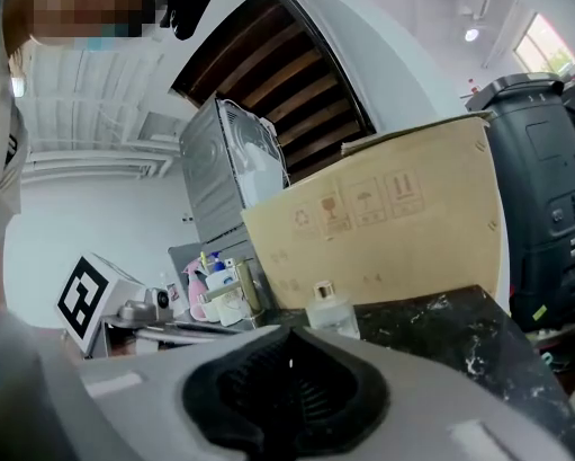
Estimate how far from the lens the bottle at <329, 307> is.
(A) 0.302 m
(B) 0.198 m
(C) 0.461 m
B
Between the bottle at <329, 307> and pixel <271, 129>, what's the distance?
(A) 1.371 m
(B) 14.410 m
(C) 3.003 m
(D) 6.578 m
A
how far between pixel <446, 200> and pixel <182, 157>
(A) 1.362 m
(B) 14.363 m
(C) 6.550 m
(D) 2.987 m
A
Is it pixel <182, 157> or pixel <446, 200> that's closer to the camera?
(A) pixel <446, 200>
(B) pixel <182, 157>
A
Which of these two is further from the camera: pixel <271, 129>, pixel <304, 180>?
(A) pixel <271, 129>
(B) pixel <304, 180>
A
